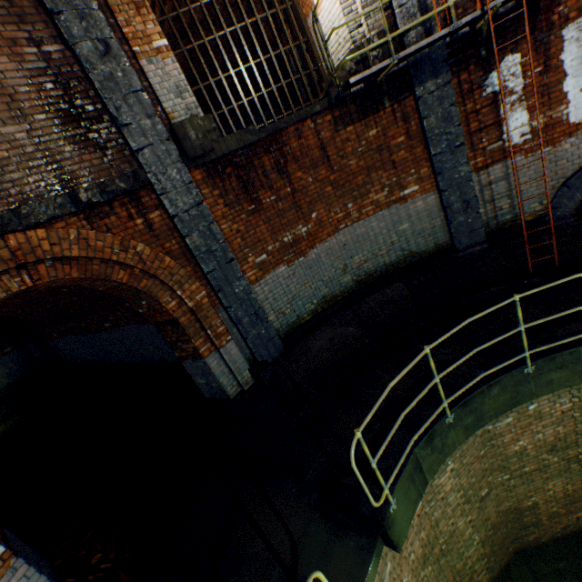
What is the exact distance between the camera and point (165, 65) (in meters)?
5.05

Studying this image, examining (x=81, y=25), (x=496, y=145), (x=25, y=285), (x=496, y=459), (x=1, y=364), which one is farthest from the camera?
(x=1, y=364)

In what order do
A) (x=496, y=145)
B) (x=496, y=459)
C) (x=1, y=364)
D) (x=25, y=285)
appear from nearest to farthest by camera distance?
1. (x=25, y=285)
2. (x=496, y=459)
3. (x=496, y=145)
4. (x=1, y=364)

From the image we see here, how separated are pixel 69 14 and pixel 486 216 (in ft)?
27.7

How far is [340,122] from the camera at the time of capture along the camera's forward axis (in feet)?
20.0

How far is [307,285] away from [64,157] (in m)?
4.88

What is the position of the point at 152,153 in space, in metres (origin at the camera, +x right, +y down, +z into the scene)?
(-2.31, -2.30, 4.85)

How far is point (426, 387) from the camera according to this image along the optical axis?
381 centimetres

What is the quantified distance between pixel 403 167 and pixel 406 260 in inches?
85.4

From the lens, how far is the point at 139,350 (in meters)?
8.66

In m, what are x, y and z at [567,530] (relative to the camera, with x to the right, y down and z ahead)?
(5.90, 5.10, 6.20)

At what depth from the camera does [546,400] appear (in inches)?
193

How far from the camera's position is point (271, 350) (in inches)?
250

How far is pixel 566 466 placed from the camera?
5.50 m

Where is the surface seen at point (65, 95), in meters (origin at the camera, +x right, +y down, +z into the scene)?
(-3.34, -2.89, 4.32)

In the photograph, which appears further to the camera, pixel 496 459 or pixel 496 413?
pixel 496 459

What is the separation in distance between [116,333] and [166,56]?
715 cm

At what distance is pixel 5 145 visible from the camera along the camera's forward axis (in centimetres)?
386

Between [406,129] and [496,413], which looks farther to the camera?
[406,129]

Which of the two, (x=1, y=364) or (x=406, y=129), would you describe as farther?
(x=1, y=364)

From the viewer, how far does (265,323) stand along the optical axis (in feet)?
20.5

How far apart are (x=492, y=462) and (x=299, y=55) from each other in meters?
11.6

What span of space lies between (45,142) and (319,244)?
5010 millimetres
